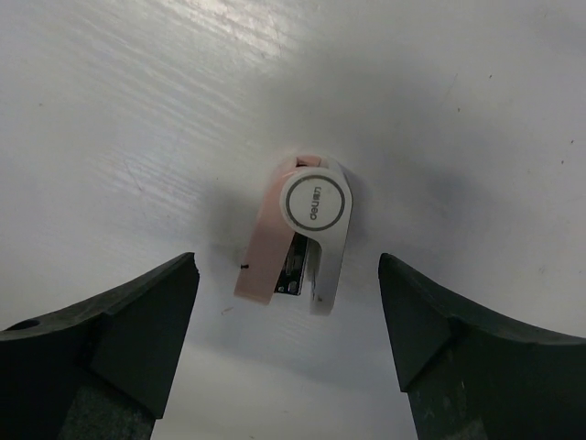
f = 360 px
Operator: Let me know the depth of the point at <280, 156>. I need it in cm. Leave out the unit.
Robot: 14.8
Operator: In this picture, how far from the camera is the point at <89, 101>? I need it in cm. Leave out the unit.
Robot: 13.9
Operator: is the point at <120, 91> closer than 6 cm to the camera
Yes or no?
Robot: No.
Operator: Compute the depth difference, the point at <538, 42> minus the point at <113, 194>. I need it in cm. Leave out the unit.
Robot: -2.1
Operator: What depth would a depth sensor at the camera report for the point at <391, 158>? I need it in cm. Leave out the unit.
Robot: 14.8
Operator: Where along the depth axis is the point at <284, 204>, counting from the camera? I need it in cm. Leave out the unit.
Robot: 12.8
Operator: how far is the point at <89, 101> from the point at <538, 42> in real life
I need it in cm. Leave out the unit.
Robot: 17.3
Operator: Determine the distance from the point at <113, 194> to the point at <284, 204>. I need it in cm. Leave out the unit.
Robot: 7.9
